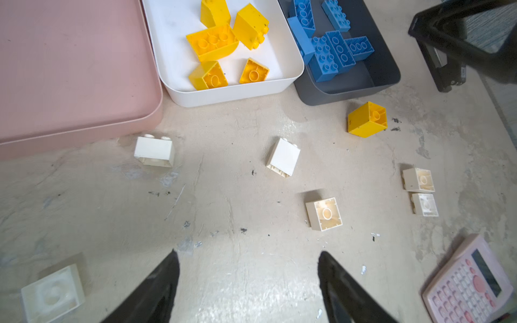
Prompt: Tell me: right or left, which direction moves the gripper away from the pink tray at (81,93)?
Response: right

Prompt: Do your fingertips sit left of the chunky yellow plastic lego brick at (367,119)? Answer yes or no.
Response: yes

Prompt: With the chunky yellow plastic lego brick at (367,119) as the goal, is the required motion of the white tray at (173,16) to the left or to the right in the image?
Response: right

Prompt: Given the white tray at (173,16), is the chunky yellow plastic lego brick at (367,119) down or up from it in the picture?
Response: down

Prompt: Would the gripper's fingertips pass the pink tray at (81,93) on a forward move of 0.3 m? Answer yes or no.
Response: yes

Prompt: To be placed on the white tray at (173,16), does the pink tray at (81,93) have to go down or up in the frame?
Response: up

